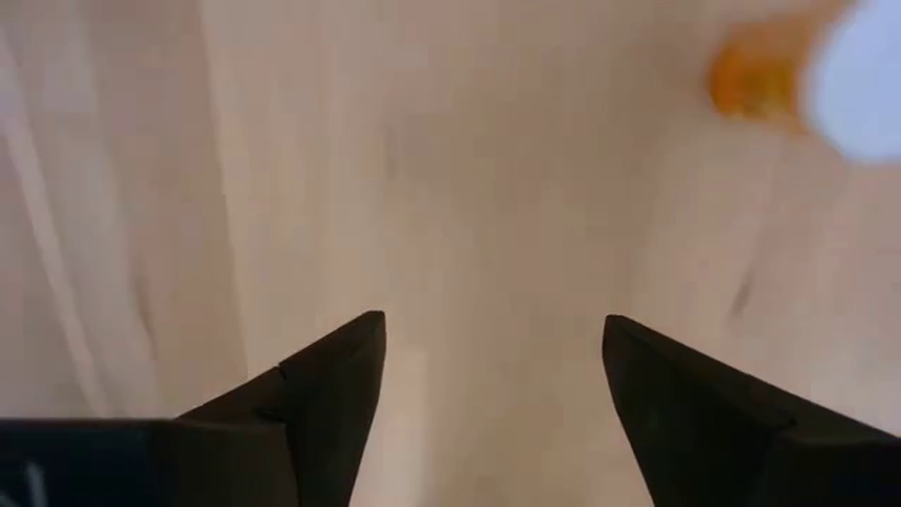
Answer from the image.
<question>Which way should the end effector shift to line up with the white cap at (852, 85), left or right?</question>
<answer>Right.</answer>
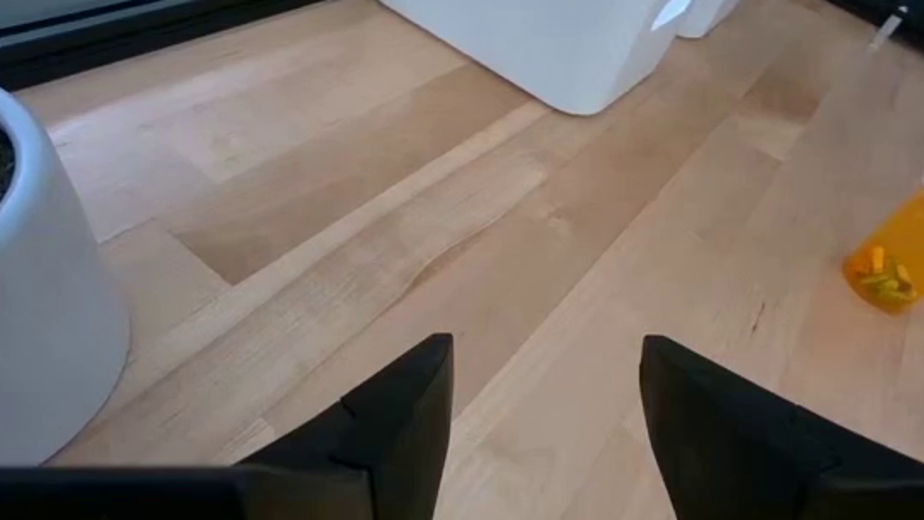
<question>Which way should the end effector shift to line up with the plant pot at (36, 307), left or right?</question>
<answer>Left.</answer>
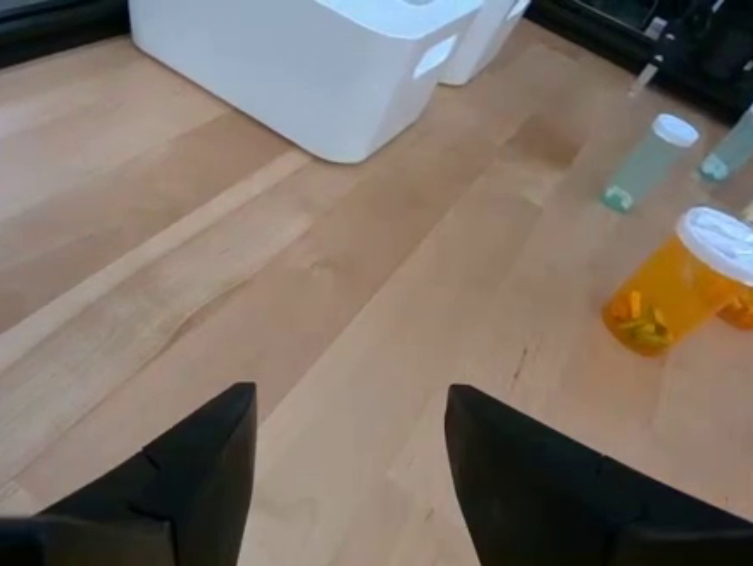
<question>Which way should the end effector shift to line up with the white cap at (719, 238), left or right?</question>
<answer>Right.</answer>
